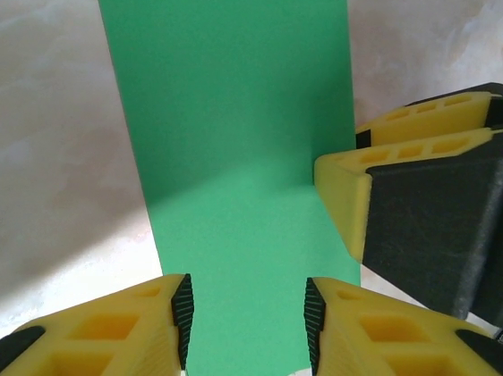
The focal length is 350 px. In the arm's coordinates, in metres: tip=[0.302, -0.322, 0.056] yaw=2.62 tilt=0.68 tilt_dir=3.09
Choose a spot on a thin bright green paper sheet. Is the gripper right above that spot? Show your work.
Thin bright green paper sheet: at (227, 38)
Where the gripper would land: (183, 245)
Error right in the image: about 0.017 m
Error up in the image: about 0.072 m
Image right, in the arm's axes = (cos(yaw), sin(yaw)) = (cos(2.62), sin(2.62)) = (-0.867, 0.498)
Image up, in the arm's axes = (-sin(yaw), cos(yaw)) = (-0.498, -0.867)
Move = error right * image right + error up * image up = 0.017 * (-0.867, 0.498) + 0.072 * (-0.498, -0.867) = (-0.051, -0.054) m
Target = tip + move = (0.302, -0.322) + (-0.051, -0.054) = (0.251, -0.376) m
Distance to move = sqrt((-0.051)^2 + (-0.054)^2) = 0.074 m
Lined up (within 0.02 m)? 0.074 >= 0.02, so no
